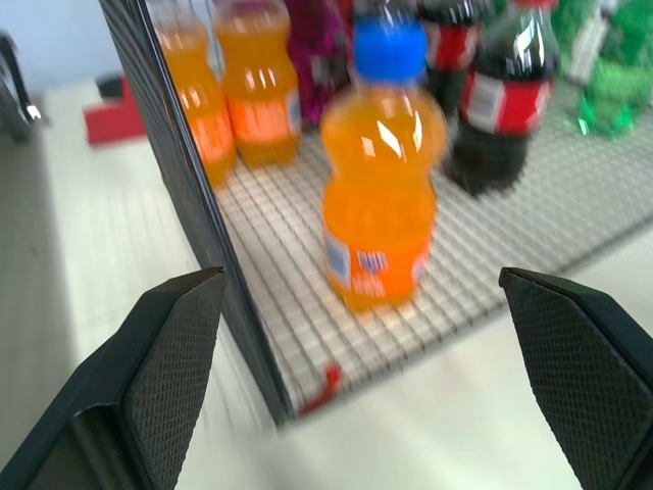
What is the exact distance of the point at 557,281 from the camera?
86mm

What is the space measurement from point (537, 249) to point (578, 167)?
127 mm

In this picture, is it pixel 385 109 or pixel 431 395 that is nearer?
pixel 385 109

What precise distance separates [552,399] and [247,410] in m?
0.170

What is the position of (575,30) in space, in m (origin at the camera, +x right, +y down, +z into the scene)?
(0.249, -0.216, 0.396)

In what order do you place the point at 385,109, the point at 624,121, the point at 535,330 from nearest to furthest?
the point at 535,330 → the point at 385,109 → the point at 624,121

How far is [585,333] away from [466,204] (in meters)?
0.276

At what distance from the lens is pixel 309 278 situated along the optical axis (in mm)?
280

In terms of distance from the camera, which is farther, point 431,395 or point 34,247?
point 34,247

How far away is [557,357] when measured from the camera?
0.260ft

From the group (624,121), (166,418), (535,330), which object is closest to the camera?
(166,418)

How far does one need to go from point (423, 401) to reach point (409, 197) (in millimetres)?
111

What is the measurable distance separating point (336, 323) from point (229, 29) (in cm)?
22.8

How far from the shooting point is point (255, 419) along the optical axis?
212 millimetres

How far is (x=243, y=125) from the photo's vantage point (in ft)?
1.104

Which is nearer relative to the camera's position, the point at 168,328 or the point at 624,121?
the point at 168,328

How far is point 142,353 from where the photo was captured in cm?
6.3

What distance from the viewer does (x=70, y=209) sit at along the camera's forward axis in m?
0.329

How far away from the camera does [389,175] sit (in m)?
0.182

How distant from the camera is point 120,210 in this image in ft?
1.079

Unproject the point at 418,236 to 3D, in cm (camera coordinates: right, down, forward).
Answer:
(4.8, -0.5, 20.7)

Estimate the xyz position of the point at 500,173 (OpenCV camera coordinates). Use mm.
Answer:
(138, -58, 317)

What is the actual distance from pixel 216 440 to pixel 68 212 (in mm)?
234
